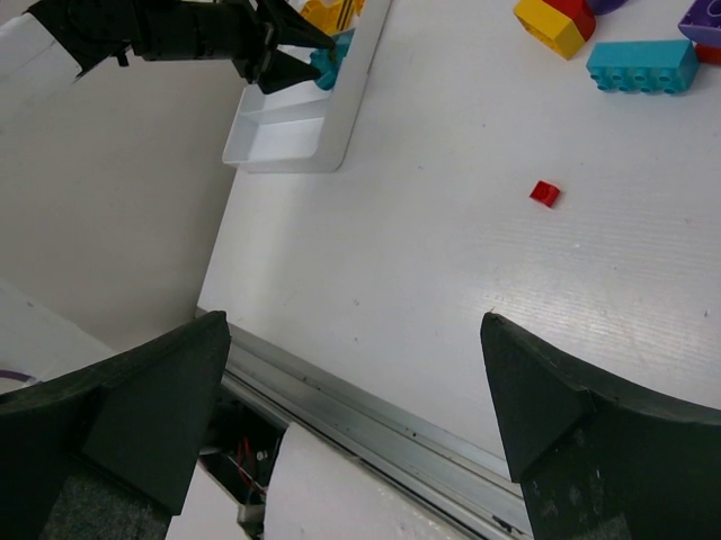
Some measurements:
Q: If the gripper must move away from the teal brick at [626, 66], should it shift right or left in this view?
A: Left.
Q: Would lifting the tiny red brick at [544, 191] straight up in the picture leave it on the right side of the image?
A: Yes.
